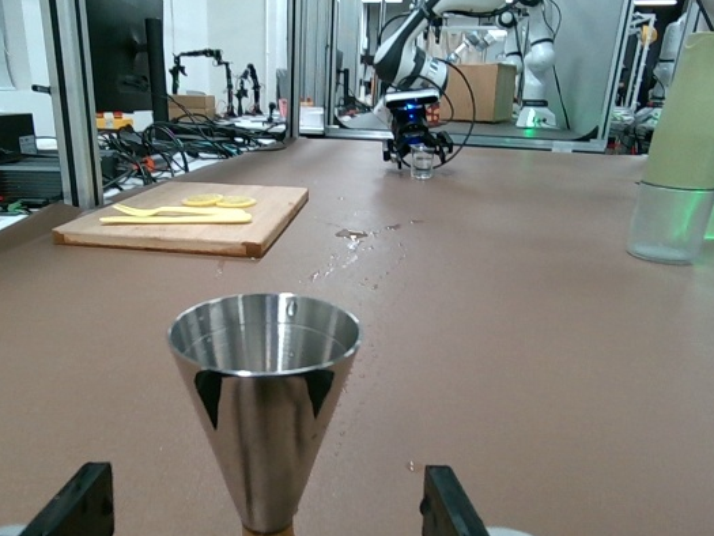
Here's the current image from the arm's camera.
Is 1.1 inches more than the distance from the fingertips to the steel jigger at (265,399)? no
